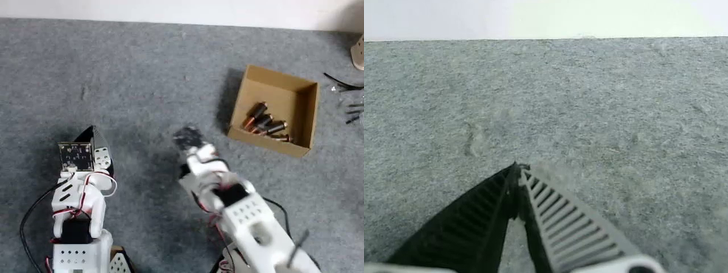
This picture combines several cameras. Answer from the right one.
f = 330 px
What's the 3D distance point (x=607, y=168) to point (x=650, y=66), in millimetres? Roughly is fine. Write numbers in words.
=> One hundred seventy-five millimetres.
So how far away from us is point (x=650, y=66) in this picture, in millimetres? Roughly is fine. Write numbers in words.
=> Three hundred eighty-six millimetres.
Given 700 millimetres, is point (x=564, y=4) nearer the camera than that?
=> Yes.
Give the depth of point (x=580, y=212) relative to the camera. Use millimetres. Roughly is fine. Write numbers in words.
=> One hundred four millimetres.
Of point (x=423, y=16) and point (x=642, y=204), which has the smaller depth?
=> Point (x=642, y=204).
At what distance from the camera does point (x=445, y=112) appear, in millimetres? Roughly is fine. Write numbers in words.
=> Three hundred twenty-five millimetres.
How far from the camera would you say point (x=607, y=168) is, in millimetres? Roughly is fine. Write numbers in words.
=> Two hundred sixty-eight millimetres.
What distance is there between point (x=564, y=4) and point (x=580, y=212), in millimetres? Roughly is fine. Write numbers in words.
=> Three hundred sixty-six millimetres.
